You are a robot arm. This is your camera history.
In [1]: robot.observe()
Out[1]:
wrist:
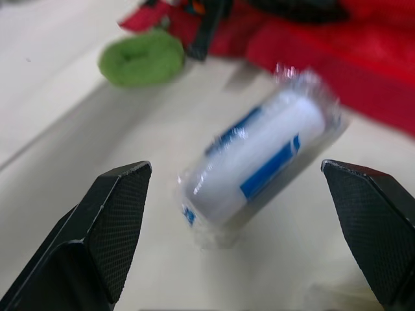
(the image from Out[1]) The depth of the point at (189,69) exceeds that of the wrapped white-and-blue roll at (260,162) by 7.8 cm.
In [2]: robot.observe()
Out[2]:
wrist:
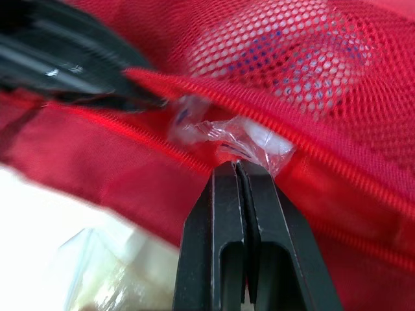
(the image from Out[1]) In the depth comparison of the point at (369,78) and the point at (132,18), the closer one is the point at (369,78).
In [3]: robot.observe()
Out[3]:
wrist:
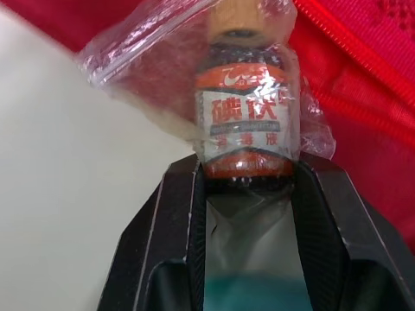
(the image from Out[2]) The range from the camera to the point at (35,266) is 11.3 cm.
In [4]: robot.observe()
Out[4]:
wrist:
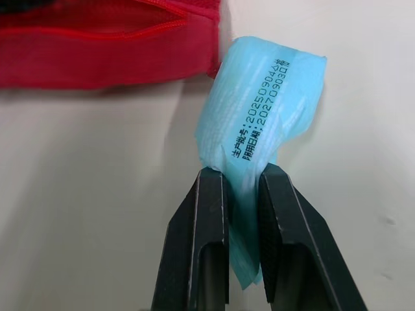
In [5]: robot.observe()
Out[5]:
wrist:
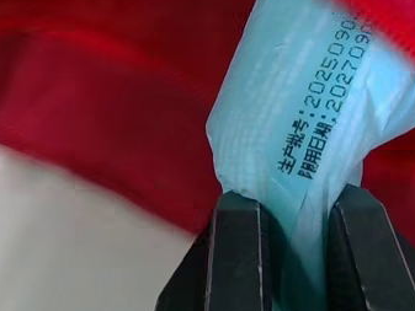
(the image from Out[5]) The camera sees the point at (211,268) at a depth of 6.5 cm.
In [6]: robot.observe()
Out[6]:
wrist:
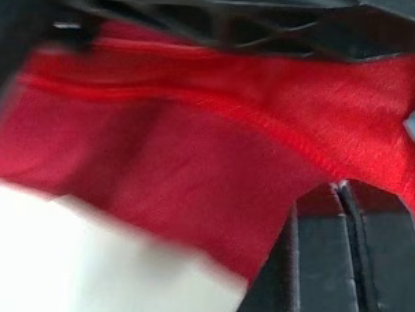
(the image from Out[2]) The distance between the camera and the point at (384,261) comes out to 8.6 cm.
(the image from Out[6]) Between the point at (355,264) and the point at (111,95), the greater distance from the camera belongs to the point at (111,95).
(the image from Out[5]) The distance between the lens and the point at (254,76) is 8.3 cm.
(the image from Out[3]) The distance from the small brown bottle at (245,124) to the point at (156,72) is 2.8 cm.
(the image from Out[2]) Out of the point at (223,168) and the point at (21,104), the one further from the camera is the point at (21,104).
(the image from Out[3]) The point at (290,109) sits 8.2 cm from the camera.
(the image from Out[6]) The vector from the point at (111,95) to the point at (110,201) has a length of 3.1 cm.
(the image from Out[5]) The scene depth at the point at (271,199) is 7.8 cm.
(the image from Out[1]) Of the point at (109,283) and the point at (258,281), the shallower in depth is the point at (109,283).
